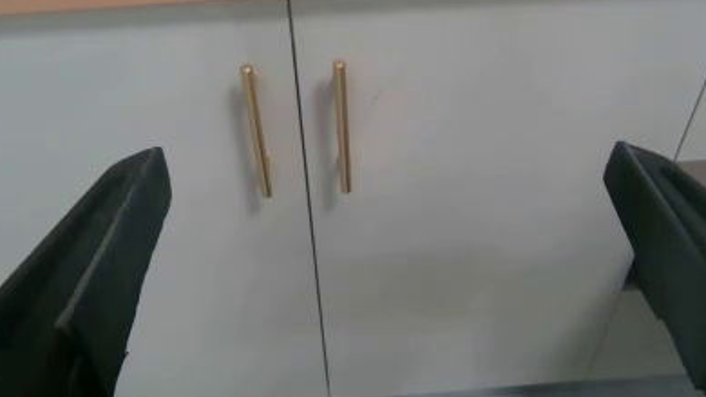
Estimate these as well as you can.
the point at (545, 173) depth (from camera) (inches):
25.6
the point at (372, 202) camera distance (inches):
25.7
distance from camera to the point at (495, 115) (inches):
23.1
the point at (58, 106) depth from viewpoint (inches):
20.4
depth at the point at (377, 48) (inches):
20.5
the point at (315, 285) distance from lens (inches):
29.1
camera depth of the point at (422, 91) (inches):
22.0
